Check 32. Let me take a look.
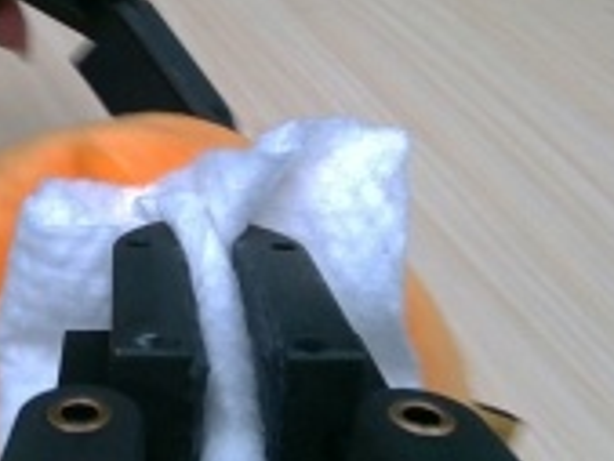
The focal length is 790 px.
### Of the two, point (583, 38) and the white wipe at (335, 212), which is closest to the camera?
I'd say the white wipe at (335, 212).

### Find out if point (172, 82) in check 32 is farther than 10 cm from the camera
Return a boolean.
True

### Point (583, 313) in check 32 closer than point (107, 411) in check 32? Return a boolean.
False

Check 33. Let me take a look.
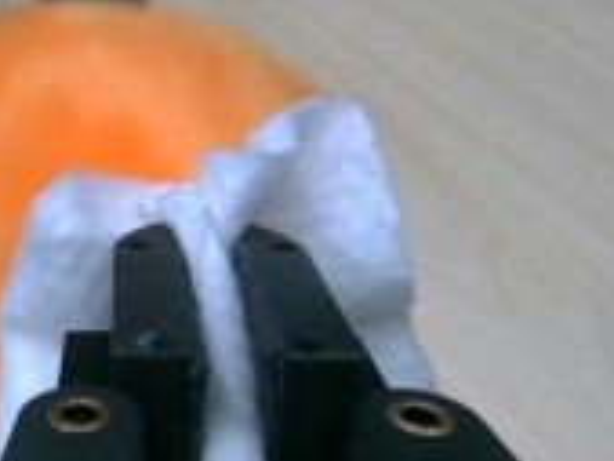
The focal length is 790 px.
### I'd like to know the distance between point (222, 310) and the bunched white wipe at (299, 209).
Close to 3 cm.

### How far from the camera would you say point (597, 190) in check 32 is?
Its depth is about 34 cm.

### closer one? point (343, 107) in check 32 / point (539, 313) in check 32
It looks like point (539, 313) in check 32 is nearer.

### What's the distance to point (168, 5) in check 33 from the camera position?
37 cm, roughly.

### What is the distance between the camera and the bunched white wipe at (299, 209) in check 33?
About 12 cm from the camera.

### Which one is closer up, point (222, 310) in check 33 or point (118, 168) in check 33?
The closer one is point (222, 310) in check 33.

